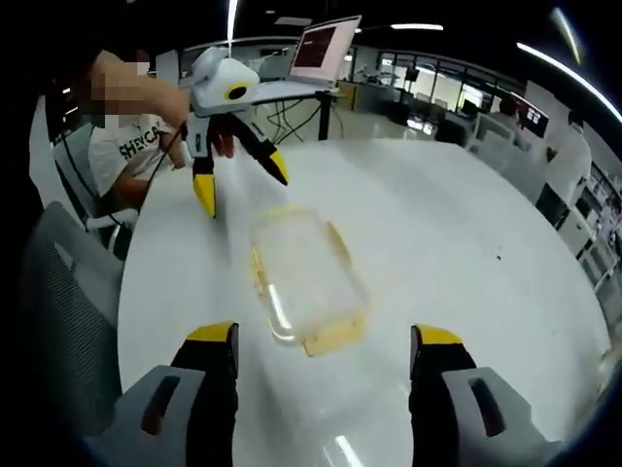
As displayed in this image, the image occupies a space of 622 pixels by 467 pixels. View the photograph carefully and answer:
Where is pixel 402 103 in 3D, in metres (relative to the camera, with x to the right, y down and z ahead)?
(2.075, -3.281, 3.997)

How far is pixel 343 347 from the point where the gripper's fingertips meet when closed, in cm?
7.2

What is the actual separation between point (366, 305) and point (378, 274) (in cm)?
4.5

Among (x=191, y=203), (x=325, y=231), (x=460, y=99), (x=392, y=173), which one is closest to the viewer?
(x=325, y=231)

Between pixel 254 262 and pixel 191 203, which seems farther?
pixel 191 203

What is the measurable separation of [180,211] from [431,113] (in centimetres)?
539.1

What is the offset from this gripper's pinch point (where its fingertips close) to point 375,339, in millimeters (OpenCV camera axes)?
(46, 47, 56)

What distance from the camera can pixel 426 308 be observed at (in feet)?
0.681

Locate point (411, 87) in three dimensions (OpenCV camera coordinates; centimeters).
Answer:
(231.4, -372.7, 373.8)

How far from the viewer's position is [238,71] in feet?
0.519

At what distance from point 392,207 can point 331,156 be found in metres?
0.215

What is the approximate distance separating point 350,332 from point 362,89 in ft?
17.308

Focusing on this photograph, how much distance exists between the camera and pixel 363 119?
3.831 meters

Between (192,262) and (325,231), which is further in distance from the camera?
(325,231)

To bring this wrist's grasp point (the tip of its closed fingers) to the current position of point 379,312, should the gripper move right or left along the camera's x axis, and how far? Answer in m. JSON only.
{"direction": "right", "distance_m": 0.054}

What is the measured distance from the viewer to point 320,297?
21.5 centimetres

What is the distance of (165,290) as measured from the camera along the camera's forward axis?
19.8 cm

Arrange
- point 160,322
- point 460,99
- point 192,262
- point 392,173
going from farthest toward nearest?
point 460,99 > point 392,173 > point 192,262 > point 160,322

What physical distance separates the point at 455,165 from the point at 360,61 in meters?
5.493

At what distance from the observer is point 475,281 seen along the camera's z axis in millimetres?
234

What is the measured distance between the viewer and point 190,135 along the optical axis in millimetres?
185

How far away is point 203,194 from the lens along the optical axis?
19.7 centimetres

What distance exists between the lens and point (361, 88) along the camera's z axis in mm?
3884

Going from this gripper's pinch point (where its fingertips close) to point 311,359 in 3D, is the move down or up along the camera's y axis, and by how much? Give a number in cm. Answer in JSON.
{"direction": "down", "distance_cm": 5.8}

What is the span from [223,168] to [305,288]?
0.339 meters

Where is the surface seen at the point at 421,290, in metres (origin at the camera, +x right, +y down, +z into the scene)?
(0.126, 0.066, 0.225)

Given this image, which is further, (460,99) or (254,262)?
(460,99)
